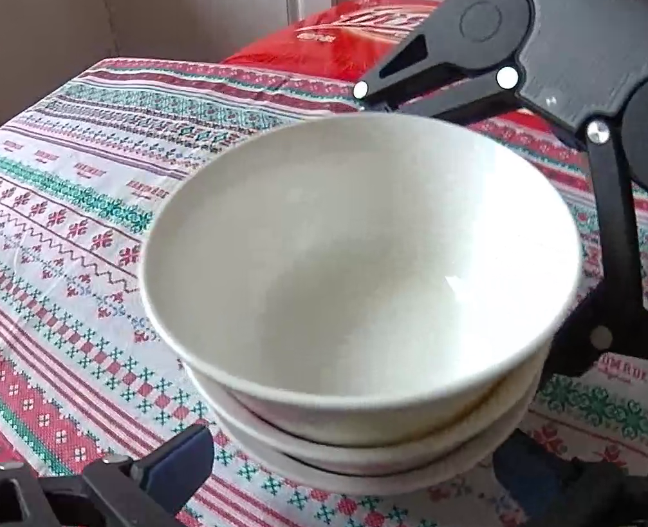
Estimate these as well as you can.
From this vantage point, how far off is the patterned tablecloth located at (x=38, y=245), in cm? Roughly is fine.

27 centimetres

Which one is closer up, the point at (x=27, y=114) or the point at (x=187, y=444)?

the point at (x=187, y=444)

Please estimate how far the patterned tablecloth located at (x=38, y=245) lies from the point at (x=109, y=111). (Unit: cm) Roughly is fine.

18 centimetres

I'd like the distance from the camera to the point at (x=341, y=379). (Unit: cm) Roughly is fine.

14 centimetres

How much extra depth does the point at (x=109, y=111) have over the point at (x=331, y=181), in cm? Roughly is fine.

24 centimetres

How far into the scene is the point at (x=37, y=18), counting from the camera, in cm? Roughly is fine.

84 centimetres

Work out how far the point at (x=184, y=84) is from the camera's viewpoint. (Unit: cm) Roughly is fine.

42 centimetres

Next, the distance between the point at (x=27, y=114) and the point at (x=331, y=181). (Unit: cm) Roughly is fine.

44 centimetres

